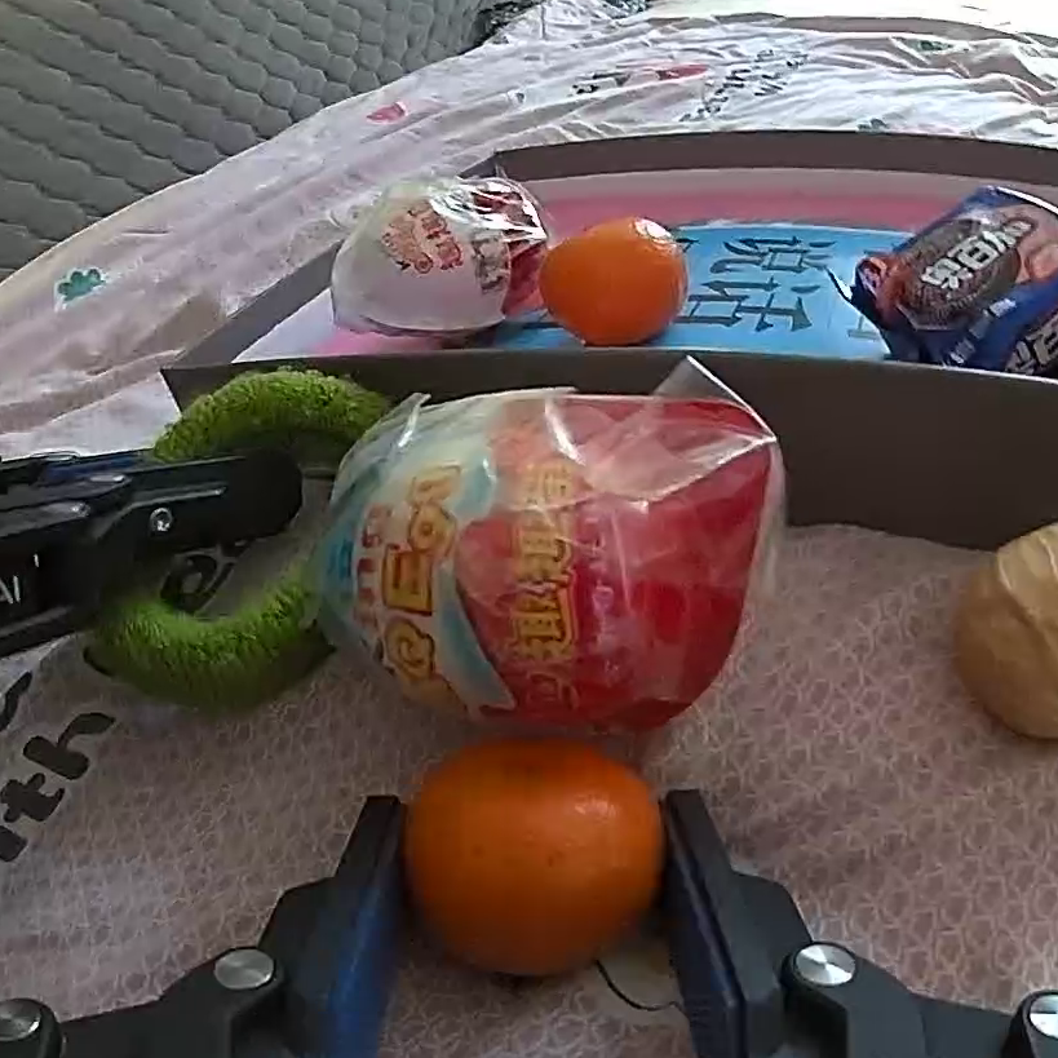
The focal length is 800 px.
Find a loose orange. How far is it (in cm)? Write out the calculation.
Position in the image: (534, 853)
Edges: (402, 857), (664, 857)
Size in pixels = 664 - 402 = 262 px
Physical size ~ 3.5 cm
Depth = focal length * physical size / size in pixels = 800 * 3.5 / 262 = 10.7 cm
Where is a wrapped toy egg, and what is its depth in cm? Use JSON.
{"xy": [560, 556], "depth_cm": 10.0}
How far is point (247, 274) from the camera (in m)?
0.347
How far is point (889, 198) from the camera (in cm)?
27.4
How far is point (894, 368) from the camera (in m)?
0.122
